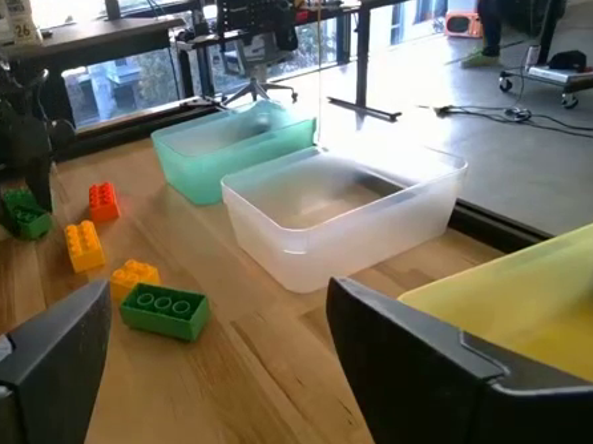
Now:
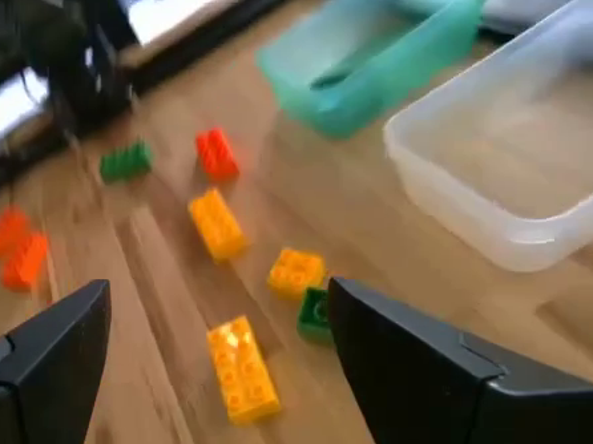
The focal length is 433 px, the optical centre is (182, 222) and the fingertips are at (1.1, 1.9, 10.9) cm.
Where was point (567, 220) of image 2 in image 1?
[314, 231]
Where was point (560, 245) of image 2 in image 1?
[312, 258]
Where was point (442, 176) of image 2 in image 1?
[248, 206]
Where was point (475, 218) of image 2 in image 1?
[266, 239]
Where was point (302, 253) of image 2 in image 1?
[143, 263]
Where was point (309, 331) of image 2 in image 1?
[127, 312]
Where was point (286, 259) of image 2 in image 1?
[128, 266]
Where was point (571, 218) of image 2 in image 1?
[317, 231]
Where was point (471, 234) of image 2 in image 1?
[267, 261]
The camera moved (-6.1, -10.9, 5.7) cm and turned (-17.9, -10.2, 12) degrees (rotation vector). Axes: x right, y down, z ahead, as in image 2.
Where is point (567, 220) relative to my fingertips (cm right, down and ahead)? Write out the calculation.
Match in image 1: (314, 231)
Lens distortion: small
Corrected for the turn = (314, 231) rotated by (17.9, 10.2, -12) degrees = (398, 47)
Shift in y = 47 - 220 = -173 px
Pixels from centre = 47 - 222 = -175 px
Depth = (focal length * move down - pixels from centre * move ahead) / shift = (433 * (-10.9) - (-175) * 5.7) / (-173) = (-4719.7 - (-997.5)) / (-173) = -3722.2 / (-173) = 21.5 cm
Right of the camera: about 19.4 cm
Down from the camera: about -0.1 cm
From the fingertips = (right, down, depth) - fingertips = (19.4, -0.1, 21.5) - (1.1, 1.9, 10.9) = (18.3, -2.0, 10.6) cm
Would the fingertips close on that exact spot? no
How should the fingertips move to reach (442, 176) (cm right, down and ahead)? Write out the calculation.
Match in image 1: (248, 206)
Lens distortion: small
Corrected for the turn = (248, 206) rotated by (17.9, 10.2, -12) degrees = (317, 37)
Shift in y = 37 - 176 = -139 px
Pixels from centre = 37 - 222 = -185 px
Depth = (focal length * move down - pixels from centre * move ahead) / shift = (433 * (-10.9) - (-185) * 5.7) / (-139) = (-4719.7 - (-1054.5)) / (-139) = -3665.2 / (-139) = 26.4 cm
Right of the camera = (x - centre x) * depth / focal length = (442 - 182) * 26.4 / 433 = 15.9 cm
Down from the camera = (y - centre y) * depth / focal length = (176 - 222) * 26.4 / 433 = -2.8 cm
From the fingertips = (right, down, depth) - fingertips = (15.9, -2.8, 26.4) - (1.1, 1.9, 10.9) = (14.8, -4.7, 15.5) cm
Would the fingertips close on that exact spot? no
